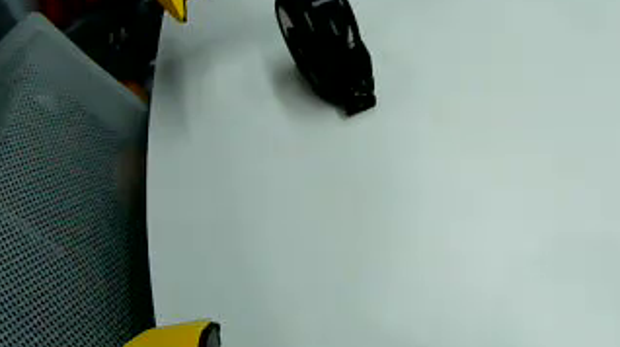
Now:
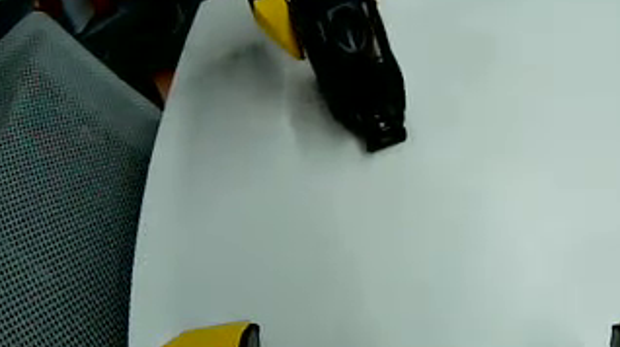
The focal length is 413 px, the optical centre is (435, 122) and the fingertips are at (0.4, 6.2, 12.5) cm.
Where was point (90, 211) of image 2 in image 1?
[94, 192]
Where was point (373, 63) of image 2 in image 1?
[347, 47]
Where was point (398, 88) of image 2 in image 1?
[368, 67]
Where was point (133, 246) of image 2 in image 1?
[138, 224]
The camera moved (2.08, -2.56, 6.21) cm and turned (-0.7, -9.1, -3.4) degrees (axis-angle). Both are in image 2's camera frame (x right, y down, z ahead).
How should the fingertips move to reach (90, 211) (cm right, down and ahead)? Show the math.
Match in image 1: (94, 192)
Lens distortion: too large to triangulate
Depth by eye ≈ 20.4 cm
Right of the camera ≈ -23.5 cm
Down from the camera ≈ 6.1 cm
From the fingertips = (right, down, depth) - fingertips = (-23.5, 6.1, 20.4) - (0.4, 6.2, 12.5) = (-23.9, -0.1, 7.9) cm
Between the fingers? no
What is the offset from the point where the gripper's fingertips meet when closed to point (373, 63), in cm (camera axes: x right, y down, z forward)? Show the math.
Match in image 1: (347, 47)
Lens distortion: small
Without the rotation = (347, 47) rotated by (0.7, 9.1, 3.4) degrees = (418, 40)
Parallax in x = 418 - 373 = 45 px
Pixels from centre = 418 - 435 = -17 px
Depth = (focal length * move right - pixels from centre * move ahead) / parallax = (413 * 2.08 - (-17) * 6.21) / 45 = (859.04 - (-105.57)) / 45 = 964.61 / 45 = 21.4 cm
Right of the camera = (x - centre x) * depth / focal length = (373 - 435) * 21.4 / 413 = -3.2 cm
Down from the camera = (y - centre y) * depth / focal length = (63 - 122) * 21.4 / 413 = -3.1 cm
From the fingertips = (right, down, depth) - fingertips = (-3.2, -3.1, 21.4) - (0.4, 6.2, 12.5) = (-3.6, -9.3, 8.9) cm
Between the fingers? no
